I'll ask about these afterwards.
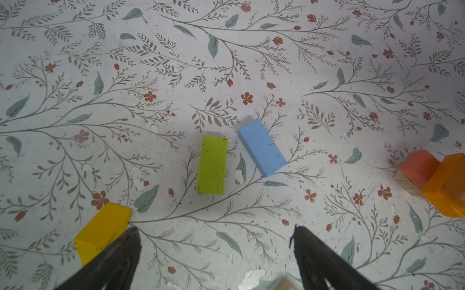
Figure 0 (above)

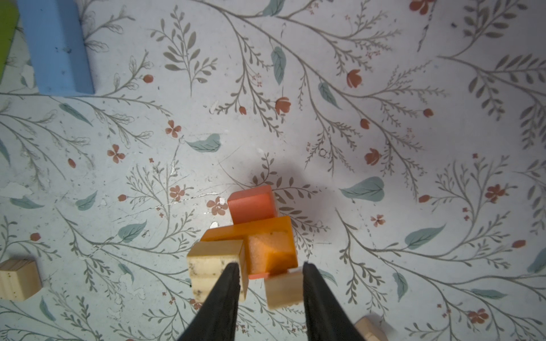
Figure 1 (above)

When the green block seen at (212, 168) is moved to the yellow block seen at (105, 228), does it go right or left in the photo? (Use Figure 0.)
Left
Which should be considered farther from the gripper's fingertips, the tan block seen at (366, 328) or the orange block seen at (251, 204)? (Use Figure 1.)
The tan block
